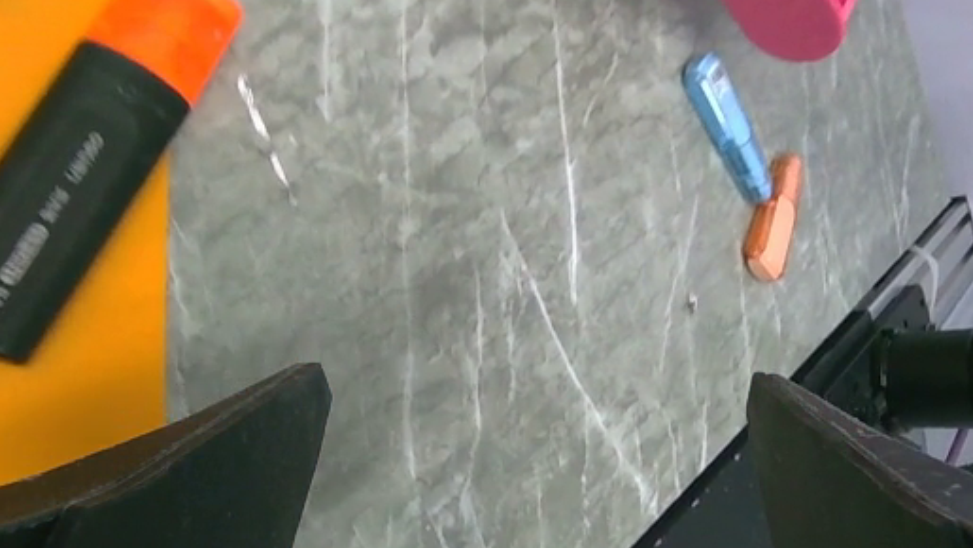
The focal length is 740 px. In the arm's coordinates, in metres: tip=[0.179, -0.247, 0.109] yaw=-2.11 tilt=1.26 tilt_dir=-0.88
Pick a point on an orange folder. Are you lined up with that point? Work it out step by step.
Orange folder: at (85, 395)
Where the gripper would land if it went straight down: (306, 408)
Offset right in the picture ≈ -0.056 m
Offset up in the picture ≈ -0.001 m
Picture right, in the arm's axes = (cos(yaw), sin(yaw)) = (cos(-2.11), sin(-2.11)) = (-0.513, -0.858)
Picture up, in the arm's axes = (-sin(yaw), cos(yaw)) = (0.858, -0.513)
Move = offset right × picture right + offset up × picture up = -0.056 × (-0.513, -0.858) + (-0.001) × (0.858, -0.513) = (0.028, 0.049) m
New position = tip + move = (0.179, -0.247) + (0.028, 0.049) = (0.207, -0.198) m
Distance to move = √(0.028² + 0.049²) = 0.056 m
Lined up (within 0.02 m)? 0.056 ≥ 0.02, so no
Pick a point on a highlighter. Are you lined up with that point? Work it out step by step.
Highlighter: at (72, 169)
Where the gripper would land if it went straight down: (306, 408)
Offset right in the picture ≈ -0.070 m
Offset up in the picture ≈ 0.048 m
Picture right, in the arm's axes = (cos(yaw), sin(yaw)) = (cos(-2.11), sin(-2.11)) = (-0.513, -0.858)
Picture up, in the arm's axes = (-sin(yaw), cos(yaw)) = (0.858, -0.513)
Move = offset right × picture right + offset up × picture up = -0.070 × (-0.513, -0.858) + 0.048 × (0.858, -0.513) = (0.077, 0.035) m
New position = tip + move = (0.179, -0.247) + (0.077, 0.035) = (0.256, -0.212) m
Distance to move = √(0.077² + 0.035²) = 0.085 m
Lined up (within 0.02 m)? 0.085 ≥ 0.02, so no
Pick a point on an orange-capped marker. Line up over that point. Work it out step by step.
Orange-capped marker: at (769, 235)
Where the gripper would land if it went straight down: (306, 408)
Offset right in the picture ≈ 0.242 m
Offset up in the picture ≈ 0.108 m
Picture right, in the arm's axes = (cos(yaw), sin(yaw)) = (cos(-2.11), sin(-2.11)) = (-0.513, -0.858)
Picture up, in the arm's axes = (-sin(yaw), cos(yaw)) = (0.858, -0.513)
Move = offset right × picture right + offset up × picture up = 0.242 × (-0.513, -0.858) + 0.108 × (0.858, -0.513) = (-0.031, -0.263) m
New position = tip + move = (0.179, -0.247) + (-0.031, -0.263) = (0.148, -0.510) m
Distance to move = √((-0.031)² + (-0.263)²) = 0.265 m
Lined up to begin with (within 0.02 m)? 0.265 ≥ 0.02, so no
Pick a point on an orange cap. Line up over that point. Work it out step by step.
Orange cap: at (170, 19)
Where the gripper would land if it went straight down: (306, 408)
Offset right in the picture ≈ -0.056 m
Offset up in the picture ≈ 0.090 m
Picture right, in the arm's axes = (cos(yaw), sin(yaw)) = (cos(-2.11), sin(-2.11)) = (-0.513, -0.858)
Picture up, in the arm's axes = (-sin(yaw), cos(yaw)) = (0.858, -0.513)
Move = offset right × picture right + offset up × picture up = -0.056 × (-0.513, -0.858) + 0.090 × (0.858, -0.513) = (0.106, 0.002) m
New position = tip + move = (0.179, -0.247) + (0.106, 0.002) = (0.285, -0.245) m
Distance to move = √(0.106² + 0.002²) = 0.106 m
Lined up to begin with (within 0.02 m)? 0.106 ≥ 0.02, so no
